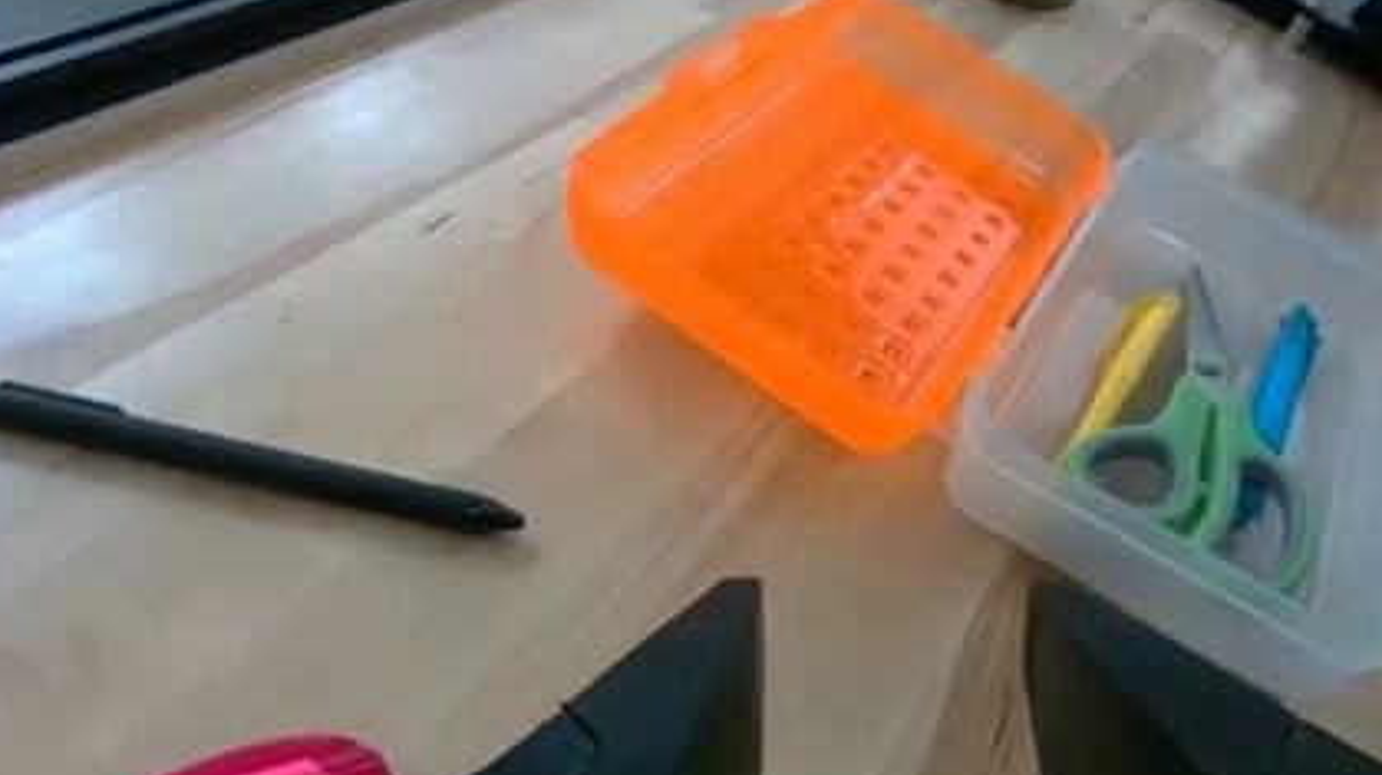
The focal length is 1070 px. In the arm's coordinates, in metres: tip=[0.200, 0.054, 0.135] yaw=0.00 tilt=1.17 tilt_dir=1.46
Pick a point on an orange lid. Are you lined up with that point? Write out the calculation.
Orange lid: at (846, 183)
Going straight down, the gripper lands: below the image
Gap right in the image ≈ 0.031 m
Gap up in the image ≈ 0.300 m
Image right, in the arm's axes = (cos(yaw), sin(yaw)) = (cos(0.00), sin(0.00)) = (1.000, 0.000)
Image up, in the arm's axes = (-sin(yaw), cos(yaw)) = (0.000, 1.000)
Move = gap right * image right + gap up * image up = 0.031 * (1.000, 0.000) + 0.300 * (0.000, 1.000) = (0.031, 0.300) m
Target = tip + move = (0.200, 0.054) + (0.031, 0.300) = (0.231, 0.354) m
Length of the move = sqrt(0.031^2 + 0.300^2) = 0.302 m
Lined up (within 0.02 m)? 0.302 >= 0.02, so no
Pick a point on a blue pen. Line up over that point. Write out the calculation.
Blue pen: at (1284, 374)
Going straight down, the gripper lands: below the image
Gap right in the image ≈ 0.195 m
Gap up in the image ≈ 0.234 m
Image right, in the arm's axes = (cos(yaw), sin(yaw)) = (cos(0.00), sin(0.00)) = (1.000, 0.000)
Image up, in the arm's axes = (-sin(yaw), cos(yaw)) = (0.000, 1.000)
Move = gap right * image right + gap up * image up = 0.195 * (1.000, 0.000) + 0.234 * (0.000, 1.000) = (0.195, 0.234) m
Target = tip + move = (0.200, 0.054) + (0.195, 0.234) = (0.395, 0.288) m
Length of the move = sqrt(0.195^2 + 0.234^2) = 0.305 m
Lined up before the move (within 0.02 m)? 0.305 >= 0.02, so no
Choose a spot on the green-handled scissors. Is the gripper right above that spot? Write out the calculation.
Green-handled scissors: at (1205, 443)
Going straight down, the gripper lands: below the image
Gap right in the image ≈ 0.147 m
Gap up in the image ≈ 0.182 m
Image right, in the arm's axes = (cos(yaw), sin(yaw)) = (cos(0.00), sin(0.00)) = (1.000, 0.000)
Image up, in the arm's axes = (-sin(yaw), cos(yaw)) = (0.000, 1.000)
Move = gap right * image right + gap up * image up = 0.147 * (1.000, 0.000) + 0.182 * (0.000, 1.000) = (0.147, 0.182) m
Target = tip + move = (0.200, 0.054) + (0.147, 0.182) = (0.347, 0.236) m
Length of the move = sqrt(0.147^2 + 0.182^2) = 0.234 m
Lined up (within 0.02 m)? 0.234 >= 0.02, so no
